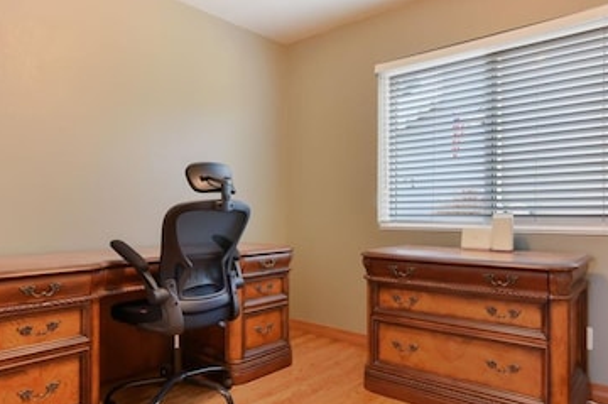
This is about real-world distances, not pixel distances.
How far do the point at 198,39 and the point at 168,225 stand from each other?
1.78 m

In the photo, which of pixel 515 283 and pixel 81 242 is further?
pixel 81 242

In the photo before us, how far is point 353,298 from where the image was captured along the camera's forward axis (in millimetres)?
3372

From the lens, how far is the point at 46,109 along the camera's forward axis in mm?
2478

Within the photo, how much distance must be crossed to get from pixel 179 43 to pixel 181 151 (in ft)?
2.51

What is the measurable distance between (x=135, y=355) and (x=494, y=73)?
283 cm

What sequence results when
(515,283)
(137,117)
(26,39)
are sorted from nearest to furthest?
(515,283)
(26,39)
(137,117)

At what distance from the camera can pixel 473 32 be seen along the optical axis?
9.04 feet

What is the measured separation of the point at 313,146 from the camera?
12.2 feet

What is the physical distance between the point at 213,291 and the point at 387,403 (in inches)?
43.5

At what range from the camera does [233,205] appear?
7.03ft

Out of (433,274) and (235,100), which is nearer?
(433,274)

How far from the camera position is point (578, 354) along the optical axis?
7.30 ft

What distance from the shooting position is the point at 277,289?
9.46ft

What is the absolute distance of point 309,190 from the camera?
373 centimetres

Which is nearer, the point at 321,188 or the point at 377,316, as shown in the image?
the point at 377,316

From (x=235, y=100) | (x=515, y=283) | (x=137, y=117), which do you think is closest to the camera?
(x=515, y=283)

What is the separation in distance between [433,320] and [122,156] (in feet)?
6.90

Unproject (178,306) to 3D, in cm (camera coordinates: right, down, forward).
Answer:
(-58, 49, 206)

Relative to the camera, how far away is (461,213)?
114 inches

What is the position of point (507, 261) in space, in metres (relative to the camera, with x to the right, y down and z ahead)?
(0.96, 0.28, 2.05)

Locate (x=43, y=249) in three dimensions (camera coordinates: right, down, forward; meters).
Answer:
(-1.43, 0.26, 2.45)

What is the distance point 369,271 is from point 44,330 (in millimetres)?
1615
